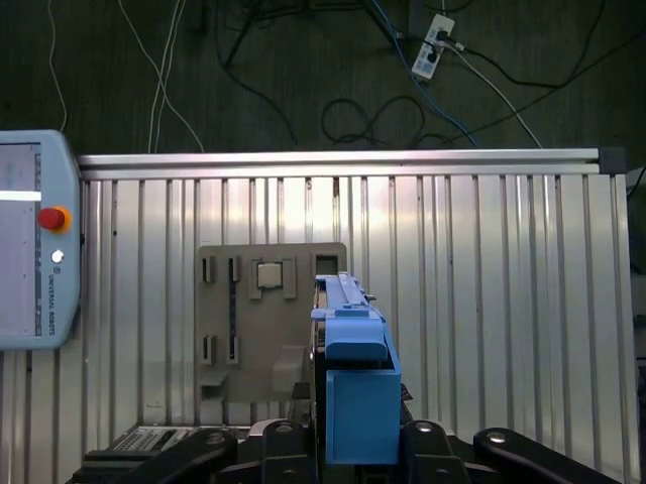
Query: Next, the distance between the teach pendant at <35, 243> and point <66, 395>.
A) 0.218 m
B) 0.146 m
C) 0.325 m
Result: A
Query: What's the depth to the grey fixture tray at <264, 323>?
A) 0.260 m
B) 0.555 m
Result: B
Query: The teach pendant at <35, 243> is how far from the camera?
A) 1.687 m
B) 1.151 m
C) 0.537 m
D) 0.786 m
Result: C
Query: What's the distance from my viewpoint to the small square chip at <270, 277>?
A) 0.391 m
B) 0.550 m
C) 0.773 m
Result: B
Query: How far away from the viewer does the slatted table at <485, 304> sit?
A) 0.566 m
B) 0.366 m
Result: A
